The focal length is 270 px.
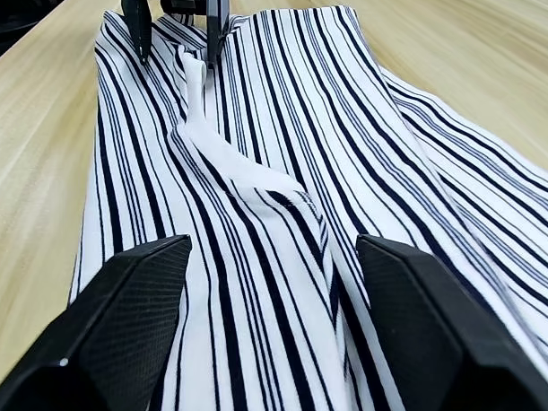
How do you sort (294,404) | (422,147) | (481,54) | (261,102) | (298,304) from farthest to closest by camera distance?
(481,54) > (261,102) > (422,147) > (298,304) > (294,404)

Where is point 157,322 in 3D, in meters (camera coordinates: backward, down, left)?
(-0.076, 0.033, 0.033)

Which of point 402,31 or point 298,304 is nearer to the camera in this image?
point 298,304

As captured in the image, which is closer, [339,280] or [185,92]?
[339,280]

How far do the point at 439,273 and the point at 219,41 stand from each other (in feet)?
0.762

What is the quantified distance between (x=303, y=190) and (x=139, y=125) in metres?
0.123

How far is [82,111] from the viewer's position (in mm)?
206

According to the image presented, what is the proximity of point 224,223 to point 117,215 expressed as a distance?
0.179ft

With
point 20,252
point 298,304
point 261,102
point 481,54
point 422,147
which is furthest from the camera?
point 481,54

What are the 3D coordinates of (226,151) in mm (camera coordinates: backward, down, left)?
(-161, -31, 28)

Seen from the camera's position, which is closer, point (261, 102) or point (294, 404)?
point (294, 404)

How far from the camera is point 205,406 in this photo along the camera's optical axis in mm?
76

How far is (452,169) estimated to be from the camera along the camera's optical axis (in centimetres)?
14.8

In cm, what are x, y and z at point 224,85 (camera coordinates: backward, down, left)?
(-21.6, -9.1, 3.8)

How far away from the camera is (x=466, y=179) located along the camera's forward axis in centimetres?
14.2

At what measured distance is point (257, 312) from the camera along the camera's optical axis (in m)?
0.095

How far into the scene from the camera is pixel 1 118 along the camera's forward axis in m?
0.208

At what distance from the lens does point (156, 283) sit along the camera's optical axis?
7.6cm

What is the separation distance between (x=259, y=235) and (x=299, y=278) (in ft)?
0.090

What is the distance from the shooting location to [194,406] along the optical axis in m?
0.076

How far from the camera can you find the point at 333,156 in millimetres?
159

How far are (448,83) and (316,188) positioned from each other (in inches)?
6.03
